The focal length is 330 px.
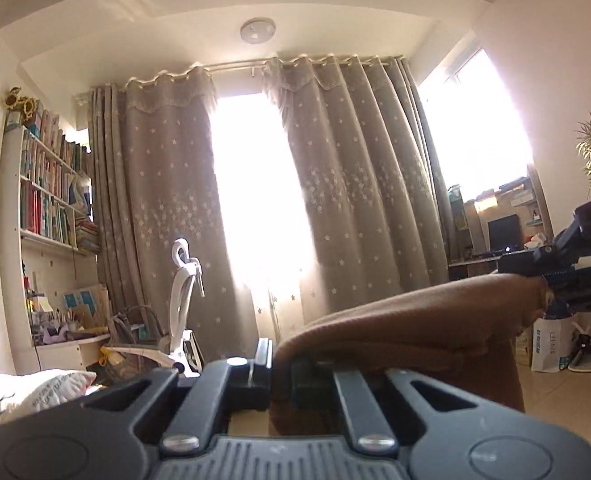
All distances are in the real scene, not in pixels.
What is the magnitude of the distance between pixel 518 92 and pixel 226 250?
7.314 ft

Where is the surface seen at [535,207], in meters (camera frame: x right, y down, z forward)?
(1.581, -0.246, 1.783)

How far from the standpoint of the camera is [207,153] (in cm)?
222.6

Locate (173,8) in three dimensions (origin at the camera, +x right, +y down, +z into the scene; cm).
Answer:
(-60.9, -123.5, 135.8)

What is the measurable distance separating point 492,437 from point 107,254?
237.8 cm

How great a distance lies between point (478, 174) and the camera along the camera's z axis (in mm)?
2330

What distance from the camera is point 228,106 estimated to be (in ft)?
7.706

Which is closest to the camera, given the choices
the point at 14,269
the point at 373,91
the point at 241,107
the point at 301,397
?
the point at 301,397

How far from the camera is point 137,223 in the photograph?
205.5 cm

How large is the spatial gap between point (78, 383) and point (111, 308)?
151.9 cm

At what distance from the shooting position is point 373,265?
2319mm

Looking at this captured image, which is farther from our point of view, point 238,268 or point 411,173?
point 411,173

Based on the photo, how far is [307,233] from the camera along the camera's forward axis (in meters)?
2.264

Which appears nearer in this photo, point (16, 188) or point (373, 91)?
point (16, 188)

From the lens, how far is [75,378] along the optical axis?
581 millimetres

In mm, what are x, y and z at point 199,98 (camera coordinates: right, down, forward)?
(-696, -1066, 2262)

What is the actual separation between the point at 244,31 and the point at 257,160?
0.967m

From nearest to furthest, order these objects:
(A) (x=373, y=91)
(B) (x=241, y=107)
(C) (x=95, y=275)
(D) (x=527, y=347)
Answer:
(D) (x=527, y=347), (C) (x=95, y=275), (B) (x=241, y=107), (A) (x=373, y=91)

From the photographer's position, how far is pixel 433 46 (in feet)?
7.591

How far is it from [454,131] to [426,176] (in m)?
0.512

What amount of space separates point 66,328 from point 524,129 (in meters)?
2.771

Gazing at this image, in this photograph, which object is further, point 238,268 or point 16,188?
point 238,268

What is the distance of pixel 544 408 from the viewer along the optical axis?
108.1 centimetres
